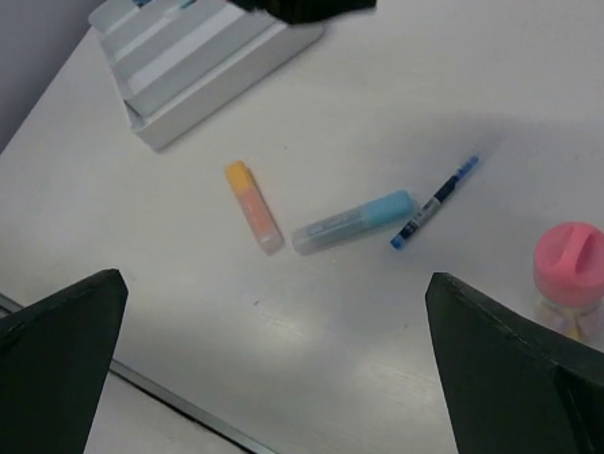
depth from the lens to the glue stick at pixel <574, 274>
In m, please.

0.288 m.

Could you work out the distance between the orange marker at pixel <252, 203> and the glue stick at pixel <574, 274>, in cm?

33.6 cm.

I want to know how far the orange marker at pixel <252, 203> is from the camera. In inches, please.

21.8 in.

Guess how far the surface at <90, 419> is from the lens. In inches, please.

5.1 in.

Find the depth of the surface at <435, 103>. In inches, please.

21.0 in.

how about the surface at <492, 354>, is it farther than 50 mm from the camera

Yep.

